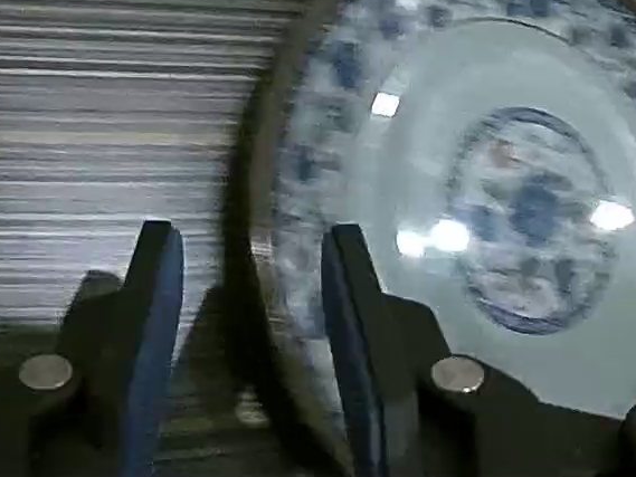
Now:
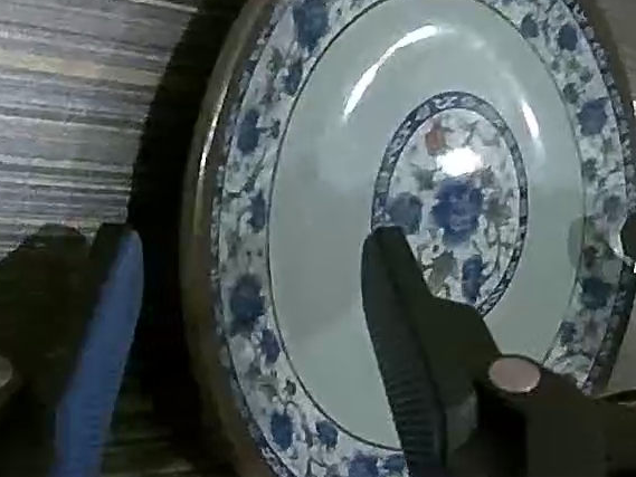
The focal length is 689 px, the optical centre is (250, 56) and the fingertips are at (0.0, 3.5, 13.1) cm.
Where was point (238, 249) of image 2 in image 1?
[307, 264]
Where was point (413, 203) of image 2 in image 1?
[485, 214]
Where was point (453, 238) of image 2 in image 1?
[536, 242]
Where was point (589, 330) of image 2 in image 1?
out of view
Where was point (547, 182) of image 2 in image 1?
[628, 177]
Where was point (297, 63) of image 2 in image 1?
[345, 103]
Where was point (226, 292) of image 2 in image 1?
[300, 301]
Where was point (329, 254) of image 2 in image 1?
[406, 265]
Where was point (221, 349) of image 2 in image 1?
[298, 350]
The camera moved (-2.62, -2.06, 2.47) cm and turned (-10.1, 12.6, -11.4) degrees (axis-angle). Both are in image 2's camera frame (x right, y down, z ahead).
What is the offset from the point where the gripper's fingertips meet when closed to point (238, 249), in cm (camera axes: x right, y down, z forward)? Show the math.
In image 1: (307, 264)
Lens distortion: small
Corrected for the turn = (307, 264) rotated by (10.1, -12.6, 11.4) degrees = (127, 131)
Parallax in y = 131 - 249 = -118 px
Pixels from centre = 131 - 56 = 75 px
Depth = (focal length * move down - pixels from centre * move ahead) / parallax = (689 * (-2.06) - 75 * 2.47) / (-118) = (-1419.34 - 185.25) / (-118) = -1604.59 / (-118) = 13.6 cm
Right of the camera = (x - centre x) * depth / focal length = (238 - 250) * 13.6 / 689 = -0.2 cm
Down from the camera = (y - centre y) * depth / focal length = (249 - 56) * 13.6 / 689 = 3.8 cm
Offset = (right, down, depth) - fingertips = (-0.2, 3.8, 13.6) - (0.0, 3.5, 13.1) = (-0.2, 0.3, 0.5) cm
Between the fingers? yes
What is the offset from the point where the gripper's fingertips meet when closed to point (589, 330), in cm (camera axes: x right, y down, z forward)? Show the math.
In image 1: out of view, so can't triangulate
Estimated depth ≈ 21.6 cm
Right of the camera ≈ 12.4 cm
Down from the camera ≈ 10.0 cm
Offset = (right, down, depth) - fingertips = (12.4, 10.0, 21.6) - (0.0, 3.5, 13.1) = (12.4, 6.5, 8.5) cm
Between the fingers? no
